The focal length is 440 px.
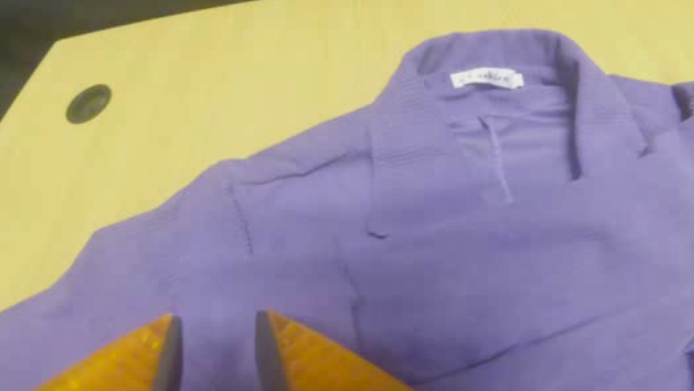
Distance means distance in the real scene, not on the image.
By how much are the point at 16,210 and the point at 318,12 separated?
37.6 centimetres

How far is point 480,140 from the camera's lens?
0.901 feet

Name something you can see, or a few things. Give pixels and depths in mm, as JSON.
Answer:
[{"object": "purple collared sweater", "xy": [529, 234], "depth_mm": 217}, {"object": "wooden table", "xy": [225, 48], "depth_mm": 390}]

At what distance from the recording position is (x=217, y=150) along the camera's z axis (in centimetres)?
31.3

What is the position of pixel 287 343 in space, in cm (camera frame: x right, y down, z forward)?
(-1.5, 5.2, 12.4)

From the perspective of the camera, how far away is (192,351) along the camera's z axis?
0.210m

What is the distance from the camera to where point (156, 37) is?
430 mm

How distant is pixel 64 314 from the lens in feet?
0.758

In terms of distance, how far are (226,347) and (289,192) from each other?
0.384ft

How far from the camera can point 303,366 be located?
0.111 meters

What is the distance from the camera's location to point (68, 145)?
0.347 metres

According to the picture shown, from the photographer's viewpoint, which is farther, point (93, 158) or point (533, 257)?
point (93, 158)

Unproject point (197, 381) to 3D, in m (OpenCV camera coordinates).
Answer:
(-0.069, 0.115, 0.198)

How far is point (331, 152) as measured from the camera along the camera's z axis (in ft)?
0.937

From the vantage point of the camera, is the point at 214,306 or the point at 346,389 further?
the point at 214,306

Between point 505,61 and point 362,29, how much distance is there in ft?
0.480

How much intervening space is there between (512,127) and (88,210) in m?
0.327

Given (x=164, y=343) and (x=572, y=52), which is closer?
(x=164, y=343)
